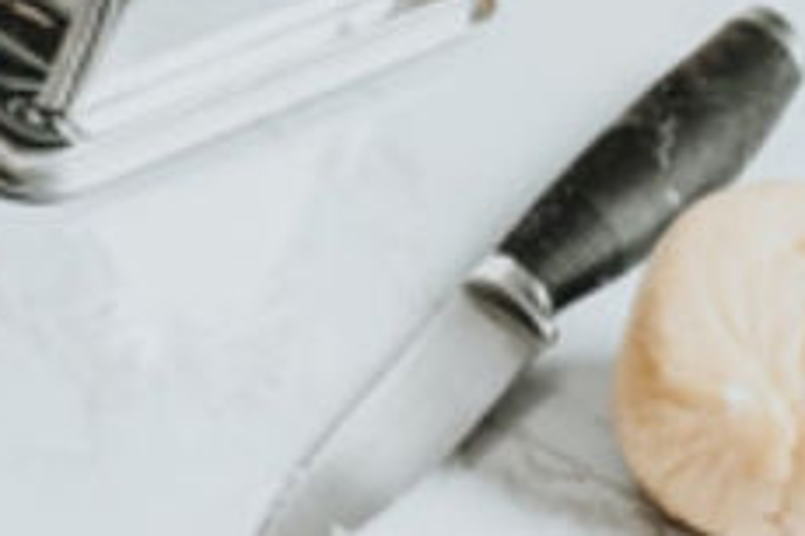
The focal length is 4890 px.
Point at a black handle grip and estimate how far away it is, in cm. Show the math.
Location: (659, 159)
Opposite edges: (537, 278), (792, 29)
Apparent span = sqrt((792 - 537)**2 + (278 - 29)**2) = 356 px
Actual span ~ 6.9 cm
Depth = focal length * actual span / apparent span = 4890 * 6.9 / 356 = 94.8 cm
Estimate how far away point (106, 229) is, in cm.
95.0
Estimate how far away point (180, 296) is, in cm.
93.3
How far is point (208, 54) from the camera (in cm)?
97.8
